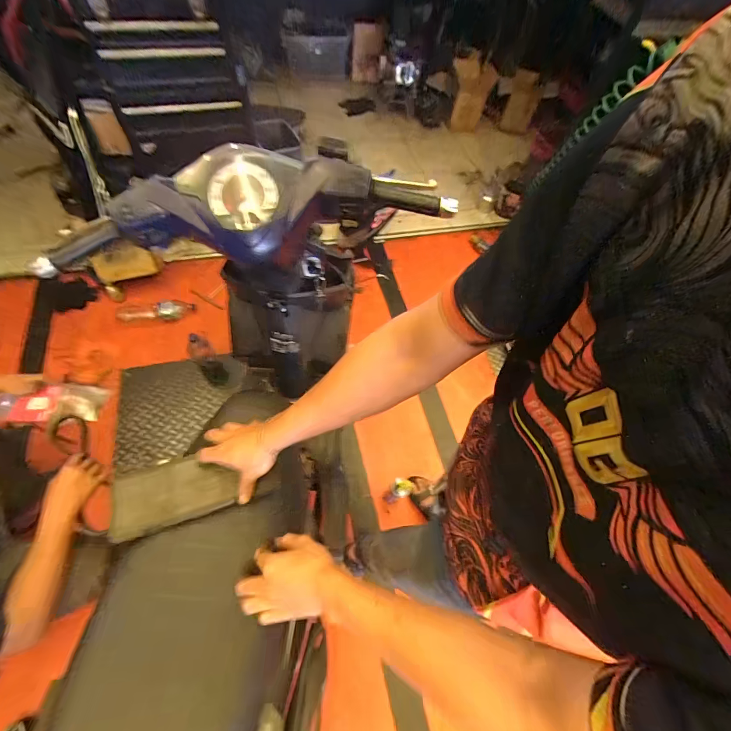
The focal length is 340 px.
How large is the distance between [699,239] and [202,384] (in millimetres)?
1611

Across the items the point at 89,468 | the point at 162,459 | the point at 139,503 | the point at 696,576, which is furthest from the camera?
the point at 162,459

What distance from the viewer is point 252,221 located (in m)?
0.552

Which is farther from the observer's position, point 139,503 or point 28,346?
point 28,346

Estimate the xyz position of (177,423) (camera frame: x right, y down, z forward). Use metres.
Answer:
(-0.783, 0.242, 1.433)

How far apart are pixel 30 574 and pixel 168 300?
1.247m

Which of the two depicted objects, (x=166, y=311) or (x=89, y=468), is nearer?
(x=89, y=468)

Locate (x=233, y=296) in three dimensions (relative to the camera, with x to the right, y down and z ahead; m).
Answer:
(-0.363, -0.191, 0.949)

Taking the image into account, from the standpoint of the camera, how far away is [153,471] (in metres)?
0.562

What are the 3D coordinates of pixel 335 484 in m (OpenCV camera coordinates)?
(-0.088, 0.349, 1.011)

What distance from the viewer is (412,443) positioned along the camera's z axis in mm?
1367

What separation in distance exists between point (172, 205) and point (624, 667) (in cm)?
71.6

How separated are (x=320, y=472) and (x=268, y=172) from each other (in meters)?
0.755

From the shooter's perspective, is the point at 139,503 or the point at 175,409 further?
the point at 175,409

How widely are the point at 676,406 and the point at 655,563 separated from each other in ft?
0.294

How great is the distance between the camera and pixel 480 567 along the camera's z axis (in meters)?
0.460

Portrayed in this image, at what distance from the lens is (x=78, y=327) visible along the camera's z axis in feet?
5.212

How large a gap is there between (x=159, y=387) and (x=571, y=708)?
5.473 ft

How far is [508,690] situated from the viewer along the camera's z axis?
251 millimetres

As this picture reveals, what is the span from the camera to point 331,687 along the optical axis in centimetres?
104.7

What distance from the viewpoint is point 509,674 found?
25.9 cm

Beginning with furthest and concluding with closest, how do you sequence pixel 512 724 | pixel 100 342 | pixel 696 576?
pixel 100 342, pixel 512 724, pixel 696 576

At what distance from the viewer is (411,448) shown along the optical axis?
136.5cm
